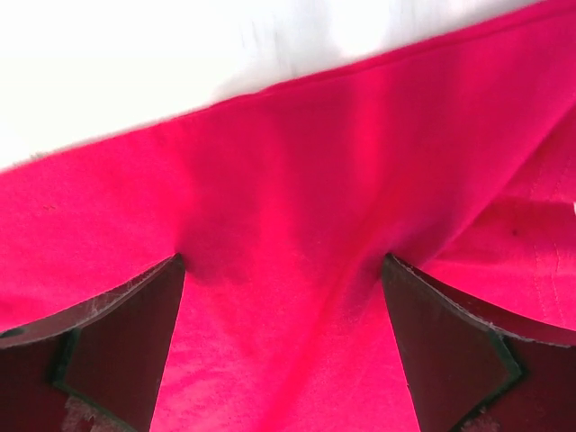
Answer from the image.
<question>Estimate the camera's range to the spot at pixel (x=328, y=360). Give it in cm. Just the number.</question>
<answer>17.9</answer>
<question>quick q: the spot at pixel (x=274, y=389) farther from cam than the spot at pixel (x=85, y=261)? Return a boolean.</question>
<answer>True</answer>
<question>For this image, determine the depth of the spot at pixel (x=485, y=72). Give it in cm. Just the number.</question>
<answer>12.0</answer>
<question>In this photo, does the spot at pixel (x=38, y=68) lie less than 6.6 cm from the point the shot was taken from? Return a boolean.</question>
<answer>False</answer>
